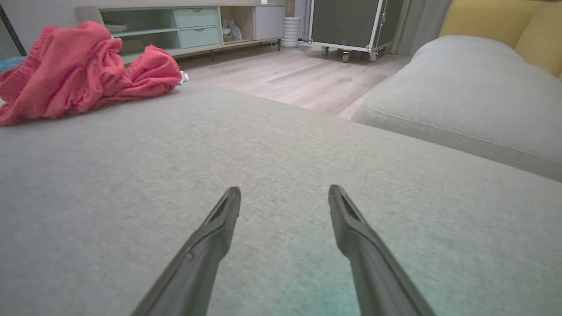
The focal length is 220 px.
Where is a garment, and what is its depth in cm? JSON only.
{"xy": [71, 79], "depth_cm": 28.1}
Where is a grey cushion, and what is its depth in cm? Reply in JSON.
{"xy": [117, 174], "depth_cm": 19.0}
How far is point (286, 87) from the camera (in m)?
1.620
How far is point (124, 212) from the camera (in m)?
0.156
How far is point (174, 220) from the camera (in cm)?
15.0
